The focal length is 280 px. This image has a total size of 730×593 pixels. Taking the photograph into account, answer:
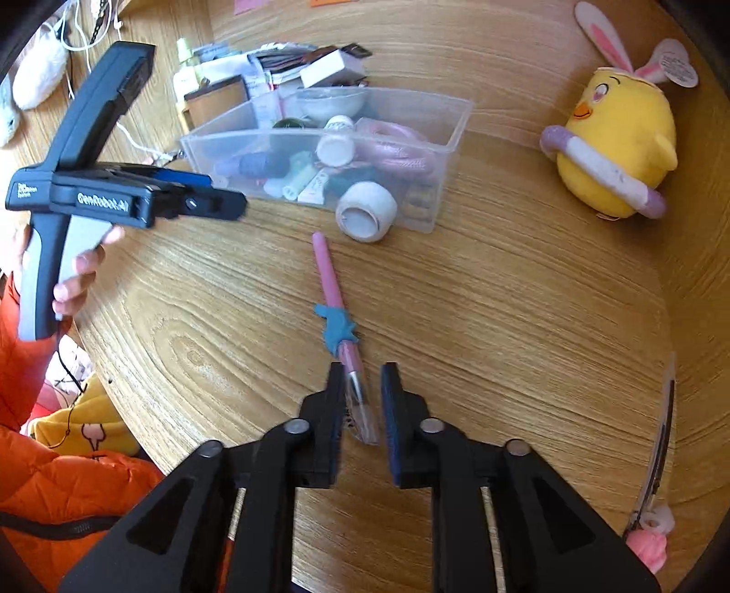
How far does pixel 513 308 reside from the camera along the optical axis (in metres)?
0.16

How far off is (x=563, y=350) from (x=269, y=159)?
0.25 metres

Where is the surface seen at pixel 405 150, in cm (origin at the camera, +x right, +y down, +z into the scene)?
(2.8, -9.3, 15.2)

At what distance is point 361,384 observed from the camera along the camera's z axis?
135mm

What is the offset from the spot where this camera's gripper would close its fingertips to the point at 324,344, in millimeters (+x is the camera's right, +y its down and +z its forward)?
(-21, -13, 26)

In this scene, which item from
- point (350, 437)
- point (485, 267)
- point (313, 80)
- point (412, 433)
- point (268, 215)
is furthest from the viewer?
point (313, 80)

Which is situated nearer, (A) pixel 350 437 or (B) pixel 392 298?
(A) pixel 350 437

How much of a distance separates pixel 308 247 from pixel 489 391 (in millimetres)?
154

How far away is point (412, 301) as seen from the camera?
0.553 feet

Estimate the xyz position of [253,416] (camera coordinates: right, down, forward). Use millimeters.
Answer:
(-55, 59, 132)

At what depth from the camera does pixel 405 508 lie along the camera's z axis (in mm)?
101

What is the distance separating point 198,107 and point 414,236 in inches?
13.58

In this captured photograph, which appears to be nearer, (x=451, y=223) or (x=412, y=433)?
(x=412, y=433)

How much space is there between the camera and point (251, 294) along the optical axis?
18.0 centimetres

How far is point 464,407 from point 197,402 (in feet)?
0.48

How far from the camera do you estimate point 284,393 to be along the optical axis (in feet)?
0.46

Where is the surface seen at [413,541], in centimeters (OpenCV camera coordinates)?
(2.4, 10.6, 9.1)

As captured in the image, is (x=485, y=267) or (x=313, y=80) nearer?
(x=485, y=267)

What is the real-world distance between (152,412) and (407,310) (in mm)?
172

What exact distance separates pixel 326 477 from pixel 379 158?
0.17 metres

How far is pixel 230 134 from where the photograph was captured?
18.8 centimetres

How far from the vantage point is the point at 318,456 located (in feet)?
0.22

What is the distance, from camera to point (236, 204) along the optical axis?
0.15 m

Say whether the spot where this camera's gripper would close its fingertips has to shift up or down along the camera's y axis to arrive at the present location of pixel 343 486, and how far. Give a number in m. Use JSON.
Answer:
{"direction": "down", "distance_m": 0.047}

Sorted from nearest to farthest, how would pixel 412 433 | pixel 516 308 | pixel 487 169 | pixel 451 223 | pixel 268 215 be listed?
pixel 412 433, pixel 516 308, pixel 451 223, pixel 268 215, pixel 487 169

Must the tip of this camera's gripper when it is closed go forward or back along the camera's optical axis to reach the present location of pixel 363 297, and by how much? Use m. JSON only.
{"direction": "forward", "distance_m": 0.044}

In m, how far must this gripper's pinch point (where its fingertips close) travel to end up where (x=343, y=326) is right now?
0.04
